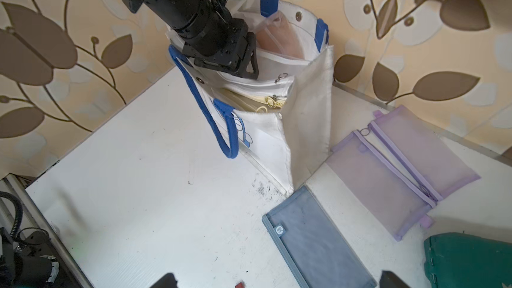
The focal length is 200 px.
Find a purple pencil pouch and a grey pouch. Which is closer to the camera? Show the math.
Purple pencil pouch: at (397, 200), depth ≈ 42.7 cm
Grey pouch: at (336, 282), depth ≈ 37.2 cm
Comparison: 37.2 < 42.7
Closer: grey pouch
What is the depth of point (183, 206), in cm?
46.0
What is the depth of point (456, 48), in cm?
38.7
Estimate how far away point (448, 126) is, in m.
0.506
